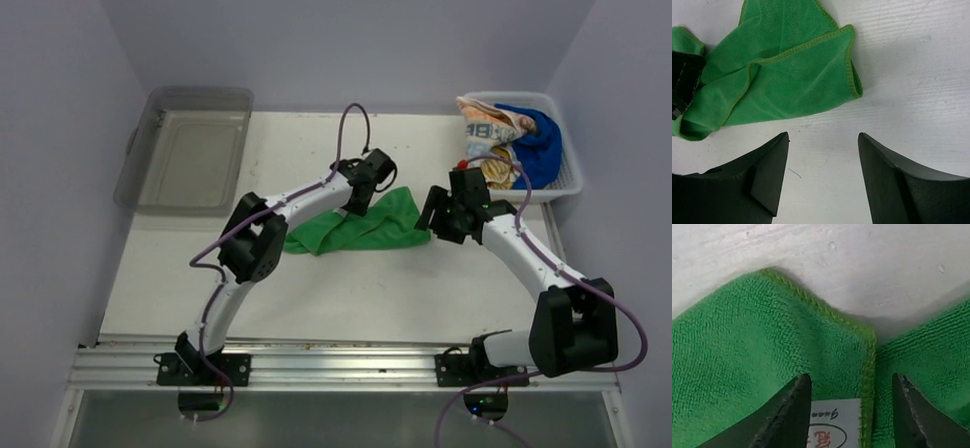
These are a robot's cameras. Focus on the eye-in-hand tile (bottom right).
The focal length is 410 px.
**What distance separates the spot at pixel [933, 378] from the spot at pixel [950, 366]? [m] Tell me briefly.**
Looks like 0.009 meters.

**What depth does the camera see the spot at pixel [719, 257] at? [m] Answer in a sentence.**
Its depth is about 0.182 meters.

**Q: distance between the spot at pixel [882, 257] and the spot at pixel [850, 341]? [m] Tell me briefly.**
Estimated: 0.036 meters.

**What is the depth value of the spot at pixel [956, 261]? [m] Answer in a sentence.**
The spot at pixel [956, 261] sits about 0.149 meters away.

**Range to the spot at pixel [850, 341]? [m] Tell me briefly.**
About 0.162 meters from the camera.

**Estimate the true distance between the spot at pixel [956, 261] and the spot at pixel [719, 257]. [m] Answer in a sentence.**
My estimate is 0.102 meters.

**What's the range from the camera to the spot at pixel [853, 418]? [m] Tell me briefly.**
Around 0.155 meters.

**What's the z-distance of the spot at pixel [950, 366] from the camera? [m] Tell me briefly.**
Maybe 0.151 meters.

